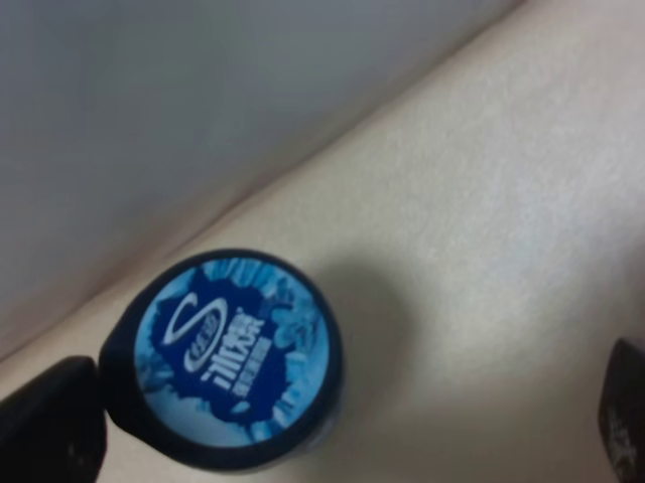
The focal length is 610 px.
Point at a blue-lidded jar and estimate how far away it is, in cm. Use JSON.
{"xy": [220, 362], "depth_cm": 12.8}
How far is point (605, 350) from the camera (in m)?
0.218
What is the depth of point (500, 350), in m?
0.220
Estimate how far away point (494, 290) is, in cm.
22.7
